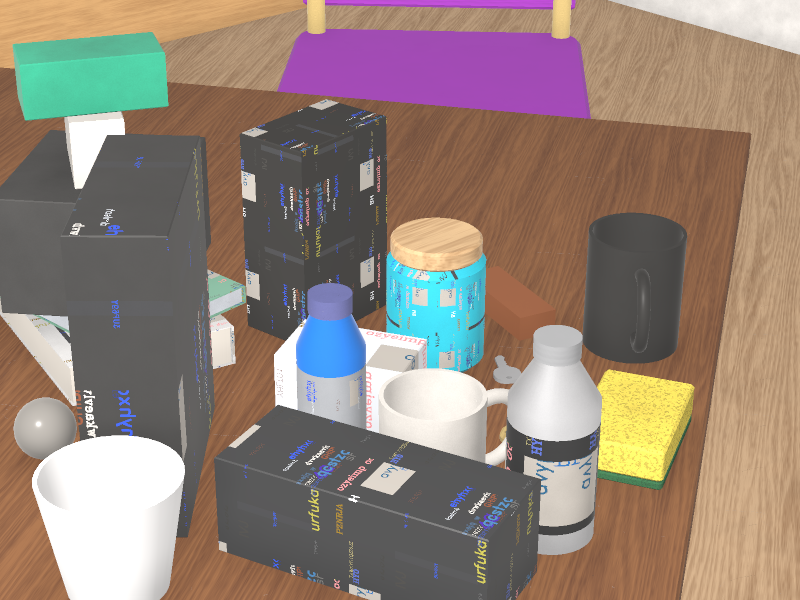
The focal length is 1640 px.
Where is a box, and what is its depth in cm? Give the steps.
Pixel: (314, 212)
Edges: (243, 220), (386, 220)
Apparent span = 386 - 243 = 143 px
Real span ~ 11.8 cm
Depth = focal length * real span / apparent span = 1640 * 11.8 / 143 = 135.3 cm
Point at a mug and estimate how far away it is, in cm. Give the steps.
Pixel: (634, 287)
Edges: (629, 362), (639, 213)
Apparent span = sqrt((639 - 629)**2 + (362 - 213)**2) = 149 px
Real span ~ 11.9 cm
Depth = focal length * real span / apparent span = 1640 * 11.9 / 149 = 131.0 cm
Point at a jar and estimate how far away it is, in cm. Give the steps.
Pixel: (438, 289)
Edges: (387, 295), (484, 295)
Apparent span = 484 - 387 = 97 px
Real span ~ 7.3 cm
Depth = focal length * real span / apparent span = 1640 * 7.3 / 97 = 123.4 cm
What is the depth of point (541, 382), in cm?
99.8
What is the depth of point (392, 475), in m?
0.99
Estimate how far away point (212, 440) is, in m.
1.16
